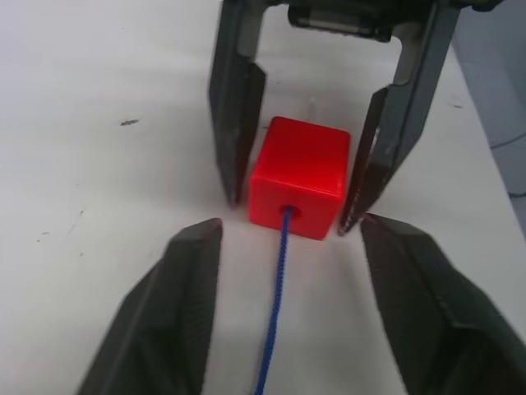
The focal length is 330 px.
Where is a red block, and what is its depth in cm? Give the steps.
Pixel: (300, 172)
Opposite edges: (256, 166), (344, 188)
Size in the image = √((344 − 256)² + (188 − 166)²) = 91 px
Real size ≈ 2.8 cm
Distance = focal length × real size / size in the image = 330 × 2.8 / 91 = 10.2 cm
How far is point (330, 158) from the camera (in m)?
0.11
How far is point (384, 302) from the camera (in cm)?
7.9
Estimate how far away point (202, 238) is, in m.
0.07
